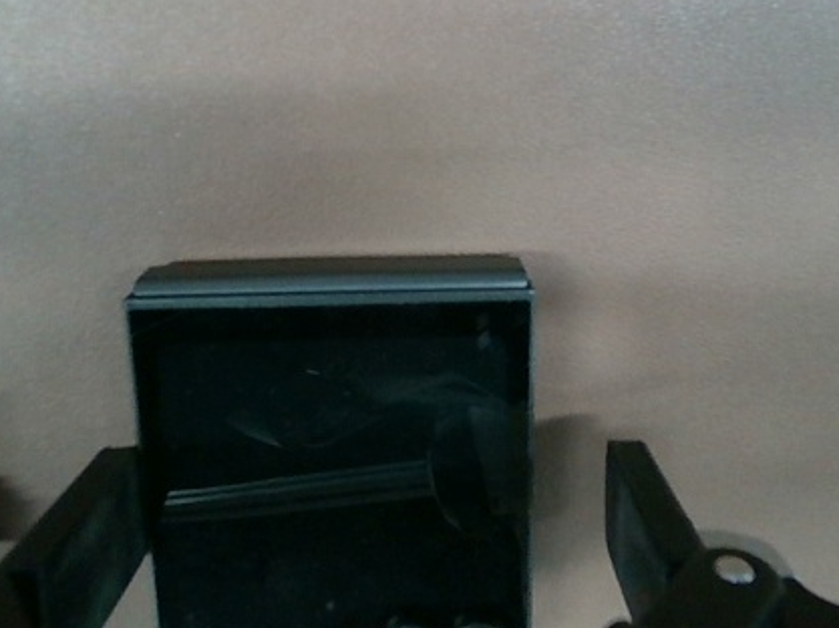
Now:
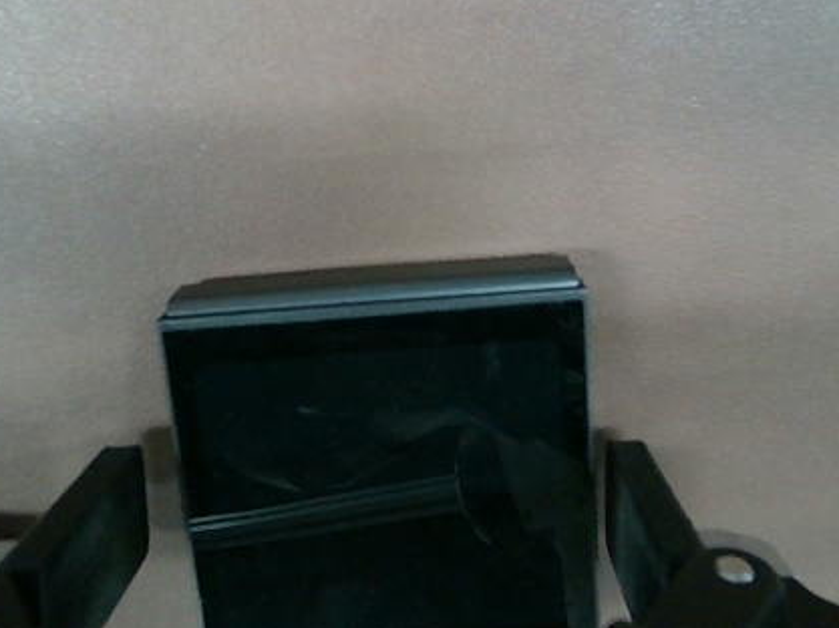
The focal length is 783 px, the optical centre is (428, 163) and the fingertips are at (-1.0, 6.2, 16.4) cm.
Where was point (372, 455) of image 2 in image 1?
[331, 438]
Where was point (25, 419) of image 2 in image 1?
out of view
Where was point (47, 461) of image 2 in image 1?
[13, 427]
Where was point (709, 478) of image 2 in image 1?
[671, 456]
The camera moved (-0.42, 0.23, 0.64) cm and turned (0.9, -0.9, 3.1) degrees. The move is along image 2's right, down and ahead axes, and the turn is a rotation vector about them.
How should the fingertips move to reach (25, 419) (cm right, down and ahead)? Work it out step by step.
Same point in image 1: out of view, so can't triangulate
Depth by eye ≈ 14.5 cm
Right of the camera = (x - centre x) × depth / focal length = (25 - 428) × 14.5 / 783 = -7.5 cm
Down from the camera = (y - centre y) × depth / focal length = (419 - 163) × 14.5 / 783 = 4.7 cm
Offset = (right, down, depth) - fingertips = (-7.5, 4.7, 14.5) - (-1.0, 6.2, 16.4) = (-6.5, -1.5, -1.9) cm
If I closed now, would that point be between the fingertips? no
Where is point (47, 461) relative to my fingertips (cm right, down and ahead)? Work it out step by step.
Same point in image 1: (13, 427)
Lens distortion: small
With the camera's turn undone = (13, 427) rotated by (-0.9, 0.9, -3.1) degrees = (41, 460)
Parallax in x = 41 - 47 = -6 px, too small to triangulate
Depth by eye ≈ 14.6 cm
Right of the camera = (x - centre x) × depth / focal length = (47 - 428) × 14.6 / 783 = -7.1 cm
Down from the camera = (y - centre y) × depth / focal length = (461 - 163) × 14.6 / 783 = 5.6 cm
Offset = (right, down, depth) - fingertips = (-7.1, 5.6, 14.6) - (-1.0, 6.2, 16.4) = (-6.1, -0.6, -1.8) cm
If I closed now, would that point be between the fingertips? no
